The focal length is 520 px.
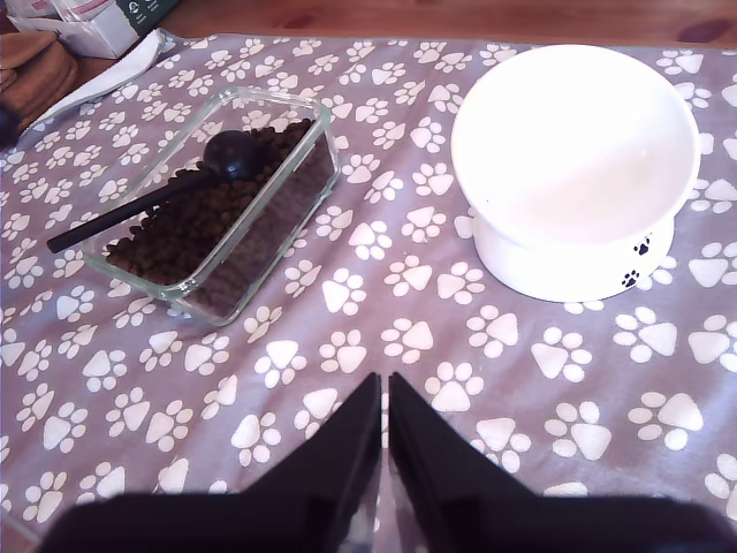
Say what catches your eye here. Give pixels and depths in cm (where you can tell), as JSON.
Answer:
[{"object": "glass dish", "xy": [282, 226]}, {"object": "cat food", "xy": [197, 214], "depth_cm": 39.5}]

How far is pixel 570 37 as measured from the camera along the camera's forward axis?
45.7 cm

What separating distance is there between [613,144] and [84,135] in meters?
0.543

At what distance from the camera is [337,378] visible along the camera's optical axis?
326 millimetres

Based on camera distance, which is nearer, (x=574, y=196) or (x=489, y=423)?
(x=489, y=423)

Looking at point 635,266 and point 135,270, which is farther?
point 135,270

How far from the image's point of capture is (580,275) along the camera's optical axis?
0.981 ft

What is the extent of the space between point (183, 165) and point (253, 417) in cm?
23.5

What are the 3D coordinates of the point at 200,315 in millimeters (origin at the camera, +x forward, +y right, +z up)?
(355, -119, -24)

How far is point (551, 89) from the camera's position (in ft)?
1.018

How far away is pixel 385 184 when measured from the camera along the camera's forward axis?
15.72 inches

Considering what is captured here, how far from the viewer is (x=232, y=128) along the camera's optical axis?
47.0 cm

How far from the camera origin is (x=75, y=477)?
1.098 feet

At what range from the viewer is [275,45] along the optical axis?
22.77 inches

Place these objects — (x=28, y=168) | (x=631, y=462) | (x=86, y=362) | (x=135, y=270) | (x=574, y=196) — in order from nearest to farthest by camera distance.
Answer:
(x=631, y=462), (x=574, y=196), (x=135, y=270), (x=86, y=362), (x=28, y=168)

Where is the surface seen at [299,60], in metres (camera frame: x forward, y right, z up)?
(0.547, -0.080, 0.229)

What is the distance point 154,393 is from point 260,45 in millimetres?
412

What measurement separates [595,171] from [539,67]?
0.229ft
